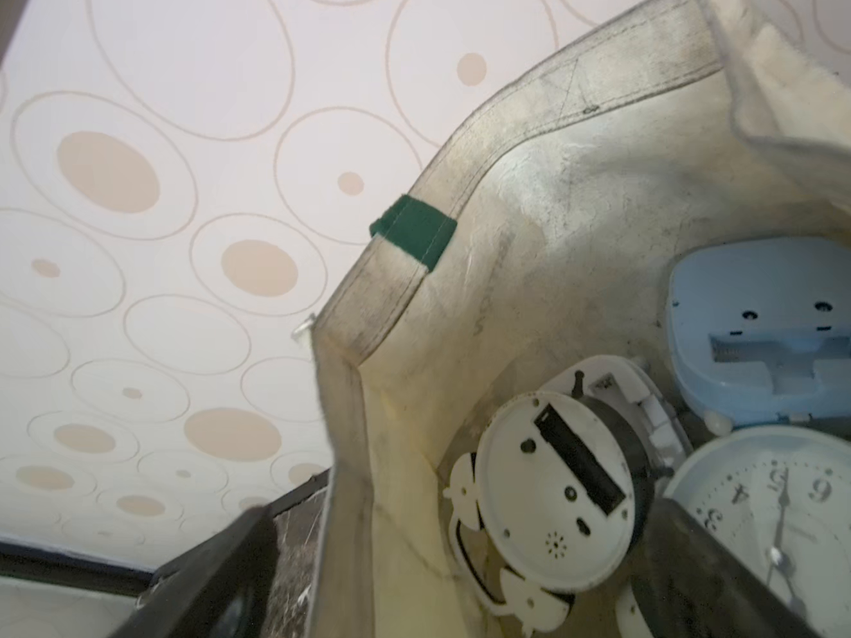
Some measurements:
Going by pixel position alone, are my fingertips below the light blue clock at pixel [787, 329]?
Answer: yes
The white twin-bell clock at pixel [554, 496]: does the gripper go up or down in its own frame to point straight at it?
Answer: down
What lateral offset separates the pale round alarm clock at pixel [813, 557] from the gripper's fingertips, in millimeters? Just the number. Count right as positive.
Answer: 130
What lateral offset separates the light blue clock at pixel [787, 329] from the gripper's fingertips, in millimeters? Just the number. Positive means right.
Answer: 149
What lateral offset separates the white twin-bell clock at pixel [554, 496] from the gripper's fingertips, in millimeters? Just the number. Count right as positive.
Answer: 46
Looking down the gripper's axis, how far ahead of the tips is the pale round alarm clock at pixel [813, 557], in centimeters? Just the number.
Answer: 3.8
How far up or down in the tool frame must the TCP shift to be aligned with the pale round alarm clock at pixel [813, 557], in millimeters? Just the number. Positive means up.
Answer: -70
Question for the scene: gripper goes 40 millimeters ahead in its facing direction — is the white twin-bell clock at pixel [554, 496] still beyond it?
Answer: yes
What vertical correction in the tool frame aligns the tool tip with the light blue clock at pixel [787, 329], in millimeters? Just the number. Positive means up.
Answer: -20
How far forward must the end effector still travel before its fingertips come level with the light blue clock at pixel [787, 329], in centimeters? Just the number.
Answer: 10.7
